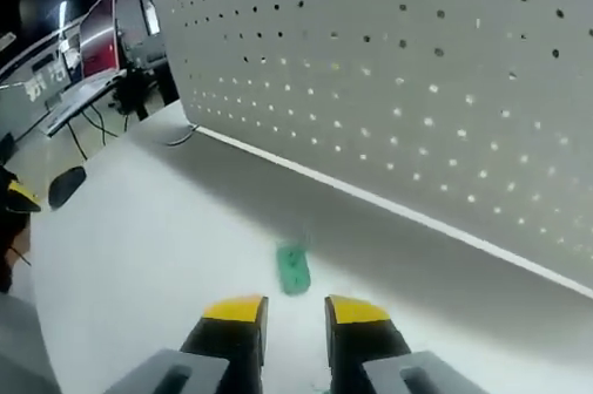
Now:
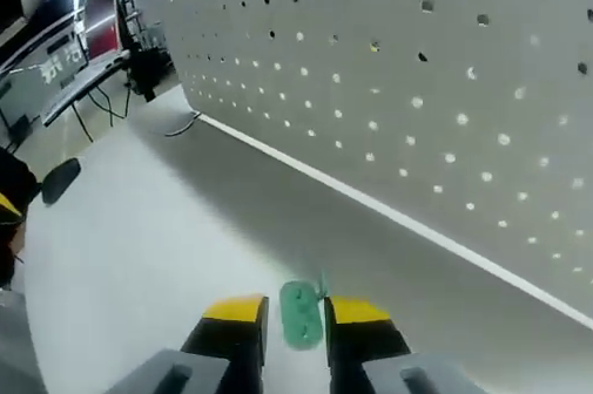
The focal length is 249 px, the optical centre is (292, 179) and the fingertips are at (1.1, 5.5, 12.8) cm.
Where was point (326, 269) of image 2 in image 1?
[323, 254]
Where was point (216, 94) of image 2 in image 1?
[214, 108]
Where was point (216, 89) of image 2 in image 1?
[214, 104]
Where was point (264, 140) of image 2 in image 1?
[256, 144]
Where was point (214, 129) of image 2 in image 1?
[211, 139]
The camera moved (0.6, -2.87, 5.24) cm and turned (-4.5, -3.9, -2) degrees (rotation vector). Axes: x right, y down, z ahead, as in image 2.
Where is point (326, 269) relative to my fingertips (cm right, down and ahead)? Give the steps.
In image 1: (323, 254)
Lens distortion: too large to triangulate
Depth ≈ 16.5 cm
Right of the camera ≈ 2.4 cm
Down from the camera ≈ 6.3 cm
From the fingertips = (right, down, depth) - fingertips = (2.4, 6.3, 16.5) - (1.1, 5.5, 12.8) = (1.3, 0.8, 3.7) cm
If I closed now, would that point be between the fingertips? no
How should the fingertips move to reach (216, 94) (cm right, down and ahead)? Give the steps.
In image 1: (214, 108)
Lens distortion: small
Without the rotation = (214, 108) rotated by (4.5, 3.9, 2) degrees = (233, 85)
Disparity in x = 233 - 216 = 17 px
Pixels from centre = 233 - 292 = -59 px
Depth = (focal length × move right - pixels from centre × move ahead) / disparity = (249 × 0.6 - (-59) × 5.24) / 17 = (149.4 - (-309.16)) / 17 = 458.56 / 17 = 27.0 cm
Right of the camera ≈ -8.9 cm
Down from the camera ≈ -10.0 cm
From the fingertips = (right, down, depth) - fingertips = (-8.9, -10.0, 27.0) - (1.1, 5.5, 12.8) = (-10.0, -15.5, 14.2) cm
If I closed now, would that point be between the fingertips? no
